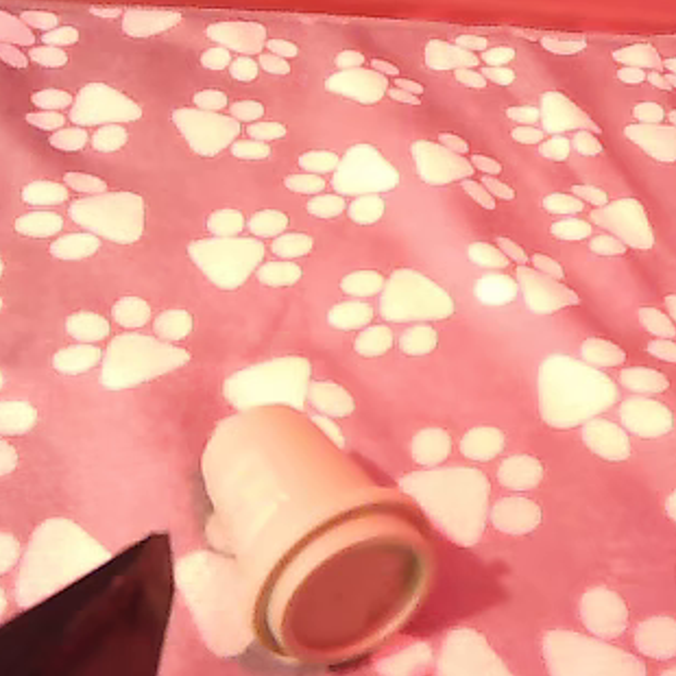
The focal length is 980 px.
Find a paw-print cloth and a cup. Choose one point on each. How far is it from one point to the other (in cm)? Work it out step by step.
Paw-print cloth: at (611, 293), depth ~ 26.4 cm
Cup: at (336, 554), depth ~ 16.4 cm
Gap across the image ~ 8.4 cm
Depth gap = 26.4 - 16.4 = 10.0 cm
Total distance = sqrt(gap across the image**2 + depth gap**2) = sqrt(8.4**2 + 10.0**2) = 13.1 cm
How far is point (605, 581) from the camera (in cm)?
20.2
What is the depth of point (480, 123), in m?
0.312
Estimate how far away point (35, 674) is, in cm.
9.2
